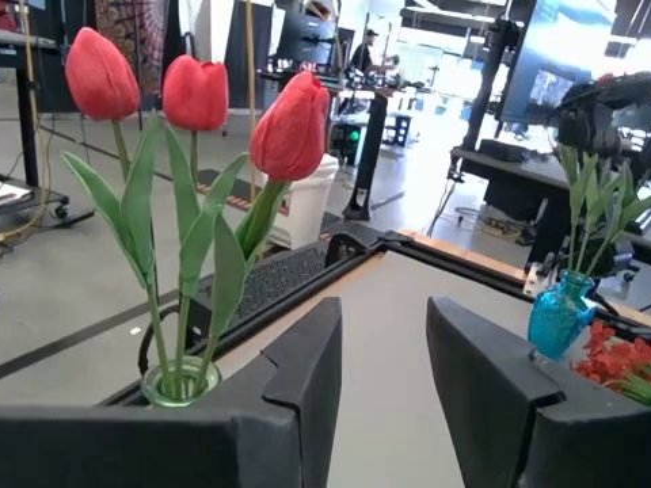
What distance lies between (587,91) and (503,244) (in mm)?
3093

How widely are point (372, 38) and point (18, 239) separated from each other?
391.7 cm

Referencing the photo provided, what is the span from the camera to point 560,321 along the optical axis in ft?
1.94

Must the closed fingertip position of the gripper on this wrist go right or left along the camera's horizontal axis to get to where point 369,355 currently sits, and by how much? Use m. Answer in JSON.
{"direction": "right", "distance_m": 0.043}

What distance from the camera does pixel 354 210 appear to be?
3.58 meters

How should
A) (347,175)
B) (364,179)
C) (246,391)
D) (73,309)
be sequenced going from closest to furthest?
(246,391) < (73,309) < (364,179) < (347,175)

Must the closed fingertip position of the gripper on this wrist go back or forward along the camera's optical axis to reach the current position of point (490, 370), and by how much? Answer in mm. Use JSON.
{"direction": "back", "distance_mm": 40}

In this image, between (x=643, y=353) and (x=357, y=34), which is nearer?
(x=643, y=353)

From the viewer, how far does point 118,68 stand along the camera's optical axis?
25.3cm

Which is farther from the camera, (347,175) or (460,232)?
(347,175)

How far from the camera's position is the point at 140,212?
0.903 feet

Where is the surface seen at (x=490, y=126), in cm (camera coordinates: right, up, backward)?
(53.4, 38.0, -139.9)

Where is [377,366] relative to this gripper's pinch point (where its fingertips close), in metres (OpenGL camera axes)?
(0.051, -0.134, -0.439)

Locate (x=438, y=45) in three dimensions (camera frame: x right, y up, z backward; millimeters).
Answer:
(1236, 2161, -4727)

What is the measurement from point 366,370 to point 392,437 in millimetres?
103

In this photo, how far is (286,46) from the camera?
4317 millimetres

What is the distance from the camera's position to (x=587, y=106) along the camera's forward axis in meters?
0.65

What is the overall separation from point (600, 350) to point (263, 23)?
4196 mm

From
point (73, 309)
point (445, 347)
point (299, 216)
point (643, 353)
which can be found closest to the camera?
point (445, 347)

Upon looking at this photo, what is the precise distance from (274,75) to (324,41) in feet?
2.10

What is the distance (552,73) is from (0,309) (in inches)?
90.03

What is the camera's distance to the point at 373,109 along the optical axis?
11.125 ft

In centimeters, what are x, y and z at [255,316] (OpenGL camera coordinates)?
(-9.1, -9.6, -58.3)

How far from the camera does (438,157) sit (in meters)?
5.22

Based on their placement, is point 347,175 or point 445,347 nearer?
point 445,347

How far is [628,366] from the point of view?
57.1 centimetres

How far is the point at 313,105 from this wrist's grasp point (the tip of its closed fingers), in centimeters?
10.9
